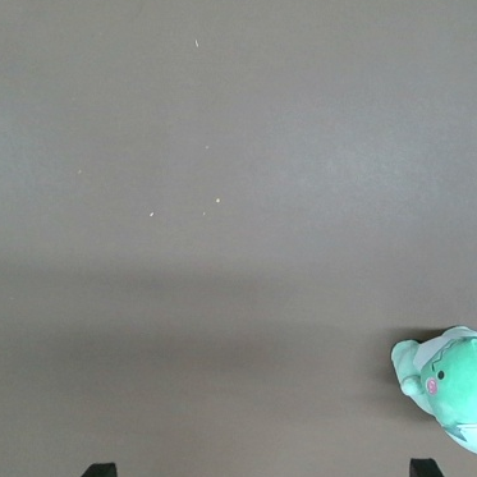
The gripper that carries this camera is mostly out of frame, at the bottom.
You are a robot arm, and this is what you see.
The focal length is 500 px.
Operator: Right or left: which way to slide the gripper toward the green plush toy?
Robot: right
Operator: what's the forward distance to the green plush toy from the fingertips along the gripper's pointing direction
(Unit: inches)
Robot: 11.0 inches
